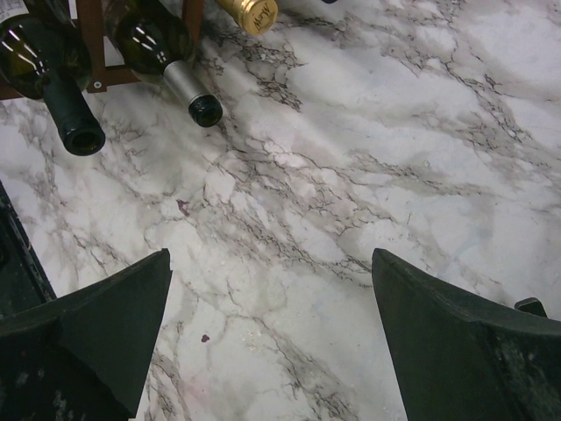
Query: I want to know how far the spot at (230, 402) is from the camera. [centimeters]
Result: 32.7 centimeters.
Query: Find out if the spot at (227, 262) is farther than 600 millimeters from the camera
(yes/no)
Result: No.
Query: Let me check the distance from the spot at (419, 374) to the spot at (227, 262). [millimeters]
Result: 282 millimeters.
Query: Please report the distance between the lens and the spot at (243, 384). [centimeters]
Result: 32.7 centimeters.
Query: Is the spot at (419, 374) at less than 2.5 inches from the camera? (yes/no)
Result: No.
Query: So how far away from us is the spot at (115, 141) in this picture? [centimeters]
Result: 46.3 centimeters.
